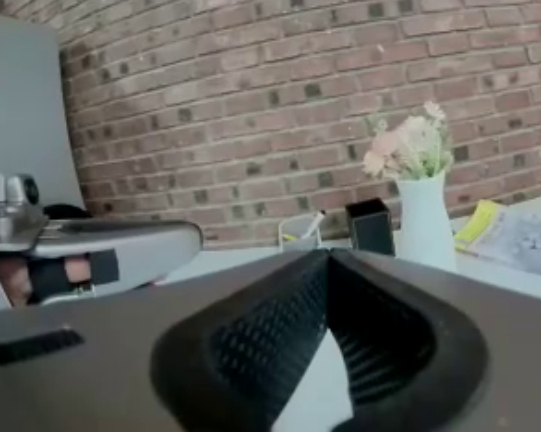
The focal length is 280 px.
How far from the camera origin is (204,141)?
760 mm

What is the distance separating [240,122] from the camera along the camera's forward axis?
2.338 ft

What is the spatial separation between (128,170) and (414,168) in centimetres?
82.7

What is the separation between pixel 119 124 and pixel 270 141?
0.487 meters

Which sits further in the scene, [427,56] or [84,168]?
[84,168]

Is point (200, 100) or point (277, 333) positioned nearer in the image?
point (277, 333)

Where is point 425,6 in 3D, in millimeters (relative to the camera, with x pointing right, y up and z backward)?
(369, 496, -473)

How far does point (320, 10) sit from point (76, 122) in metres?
0.864

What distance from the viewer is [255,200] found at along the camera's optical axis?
79.2cm

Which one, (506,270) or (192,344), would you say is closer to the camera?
(192,344)

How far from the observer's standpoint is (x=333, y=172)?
707 millimetres

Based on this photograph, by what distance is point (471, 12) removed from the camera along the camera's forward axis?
44.4 centimetres

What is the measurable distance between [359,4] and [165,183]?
74.1 cm

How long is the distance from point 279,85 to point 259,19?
0.604 feet

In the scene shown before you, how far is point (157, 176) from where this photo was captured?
2.761 feet

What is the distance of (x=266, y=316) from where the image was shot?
86mm

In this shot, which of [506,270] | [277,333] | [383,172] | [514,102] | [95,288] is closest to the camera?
[277,333]

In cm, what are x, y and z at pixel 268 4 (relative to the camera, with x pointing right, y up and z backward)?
(-2.8, 51.8, -56.9)

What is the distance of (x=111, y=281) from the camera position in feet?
0.514

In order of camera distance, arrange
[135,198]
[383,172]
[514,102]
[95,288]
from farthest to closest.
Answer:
[135,198]
[514,102]
[383,172]
[95,288]

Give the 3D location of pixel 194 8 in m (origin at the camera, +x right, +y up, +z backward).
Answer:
(-0.235, 0.533, -0.618)

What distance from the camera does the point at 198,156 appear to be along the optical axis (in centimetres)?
78.1

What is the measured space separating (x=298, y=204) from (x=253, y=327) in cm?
69.1
